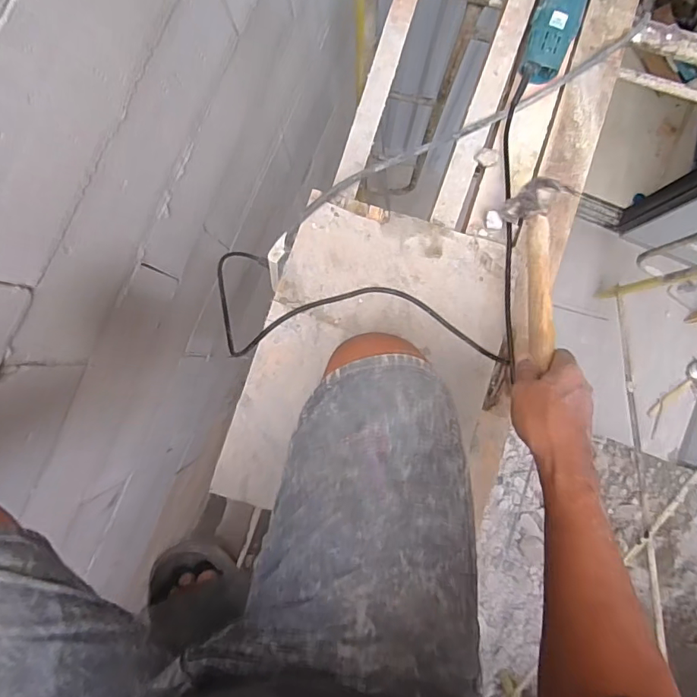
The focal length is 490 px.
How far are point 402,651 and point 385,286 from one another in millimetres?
417

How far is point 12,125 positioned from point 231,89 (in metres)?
0.48

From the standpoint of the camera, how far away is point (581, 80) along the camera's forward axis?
2.234 feet

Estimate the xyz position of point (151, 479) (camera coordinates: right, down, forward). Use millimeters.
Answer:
(-530, 347, 1379)

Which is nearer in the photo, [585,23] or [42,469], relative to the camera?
[585,23]

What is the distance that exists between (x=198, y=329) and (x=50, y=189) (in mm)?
690

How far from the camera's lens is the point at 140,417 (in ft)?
3.66

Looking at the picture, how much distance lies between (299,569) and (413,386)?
0.19 meters

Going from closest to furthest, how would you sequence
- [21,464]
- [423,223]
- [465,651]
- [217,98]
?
[465,651], [423,223], [21,464], [217,98]

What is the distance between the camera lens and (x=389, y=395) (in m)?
0.46

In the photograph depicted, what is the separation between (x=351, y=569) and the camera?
42.1cm

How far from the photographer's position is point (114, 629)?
0.44 m

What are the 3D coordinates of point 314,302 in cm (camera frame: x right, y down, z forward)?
(-4.6, -6.5, 67.0)

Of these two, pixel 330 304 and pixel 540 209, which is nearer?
pixel 540 209

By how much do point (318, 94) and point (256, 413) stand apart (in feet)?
3.82

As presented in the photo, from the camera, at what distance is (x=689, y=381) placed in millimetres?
2358

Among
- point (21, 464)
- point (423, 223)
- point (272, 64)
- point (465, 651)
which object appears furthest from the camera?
point (272, 64)

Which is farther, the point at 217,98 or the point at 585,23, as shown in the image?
the point at 217,98

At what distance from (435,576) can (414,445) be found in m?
0.10

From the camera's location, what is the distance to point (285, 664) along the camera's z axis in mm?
412

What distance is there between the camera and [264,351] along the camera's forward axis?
667 millimetres

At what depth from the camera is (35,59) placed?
0.46 meters

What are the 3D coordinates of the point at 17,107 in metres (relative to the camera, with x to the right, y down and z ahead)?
(-0.319, -0.233, 0.467)
